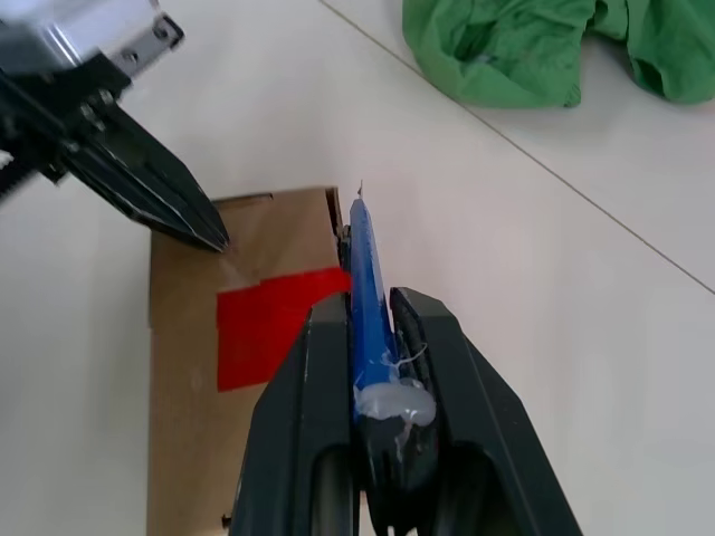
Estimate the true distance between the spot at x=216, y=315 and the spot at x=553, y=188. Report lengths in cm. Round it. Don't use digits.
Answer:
twenty-five centimetres
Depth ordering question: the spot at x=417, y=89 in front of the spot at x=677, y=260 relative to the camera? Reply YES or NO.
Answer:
NO
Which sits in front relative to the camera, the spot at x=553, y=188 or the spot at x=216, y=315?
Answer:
the spot at x=216, y=315
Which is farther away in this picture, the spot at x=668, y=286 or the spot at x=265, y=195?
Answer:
the spot at x=668, y=286
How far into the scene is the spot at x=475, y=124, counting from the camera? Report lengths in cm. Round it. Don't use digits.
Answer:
thirty-four centimetres
